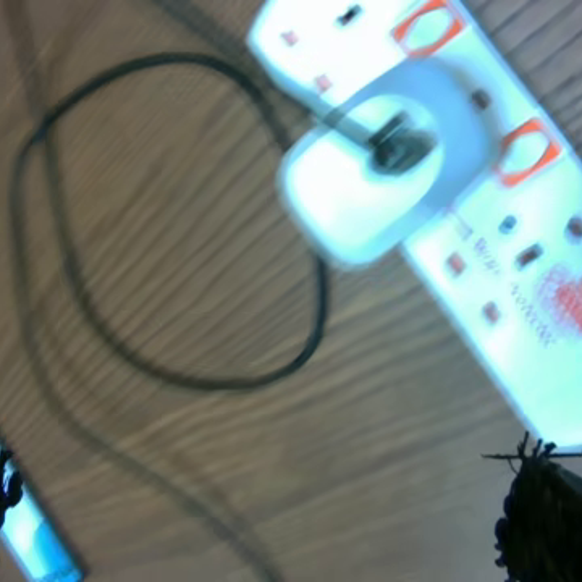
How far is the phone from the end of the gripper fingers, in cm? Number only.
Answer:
42.6
